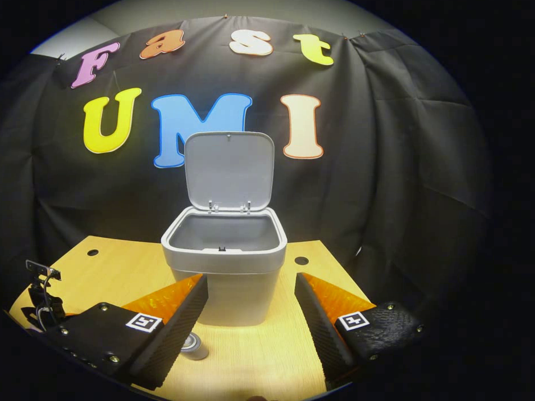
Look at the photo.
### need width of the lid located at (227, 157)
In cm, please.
Something like 19.7 cm.

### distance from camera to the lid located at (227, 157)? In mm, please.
381 mm.

